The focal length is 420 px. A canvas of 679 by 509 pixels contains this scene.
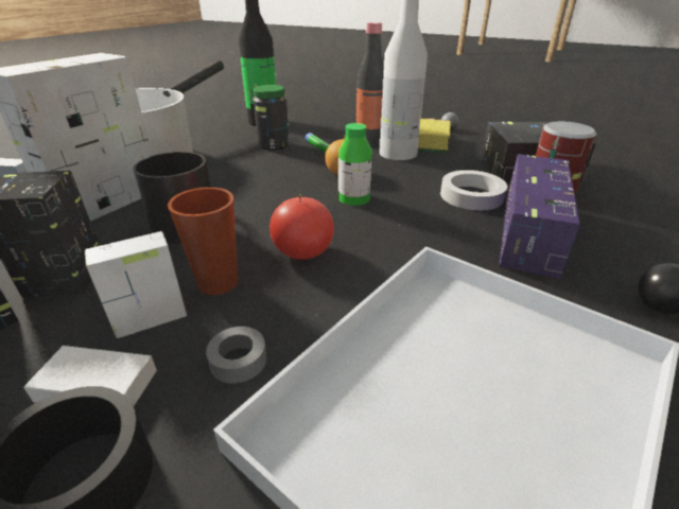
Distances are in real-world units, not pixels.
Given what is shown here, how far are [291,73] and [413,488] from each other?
1.523m

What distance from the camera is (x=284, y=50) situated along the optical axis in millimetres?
2022

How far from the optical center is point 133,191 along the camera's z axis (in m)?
0.667

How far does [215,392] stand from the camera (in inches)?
14.44

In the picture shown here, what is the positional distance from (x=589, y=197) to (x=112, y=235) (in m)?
0.740

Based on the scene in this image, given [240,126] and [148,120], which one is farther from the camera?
[240,126]

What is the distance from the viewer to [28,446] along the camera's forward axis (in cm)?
29.7

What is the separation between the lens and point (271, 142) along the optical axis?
0.858 metres

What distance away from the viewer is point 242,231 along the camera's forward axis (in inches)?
23.49

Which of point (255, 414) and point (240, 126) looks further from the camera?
point (240, 126)

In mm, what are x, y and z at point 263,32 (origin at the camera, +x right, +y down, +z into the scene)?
(-165, -485, 909)

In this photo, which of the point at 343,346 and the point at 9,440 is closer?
the point at 9,440

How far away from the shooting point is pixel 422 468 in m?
0.307

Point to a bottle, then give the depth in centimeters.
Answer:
[354, 167], 62.8 centimeters

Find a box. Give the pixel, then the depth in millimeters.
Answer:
(79, 124), 568 millimeters

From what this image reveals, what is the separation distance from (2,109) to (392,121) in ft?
1.943

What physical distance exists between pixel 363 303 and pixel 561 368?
0.634 feet

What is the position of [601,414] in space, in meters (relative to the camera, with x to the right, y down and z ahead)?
(0.216, 0.132, 0.345)

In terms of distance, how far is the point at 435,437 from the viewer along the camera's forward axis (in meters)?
0.328
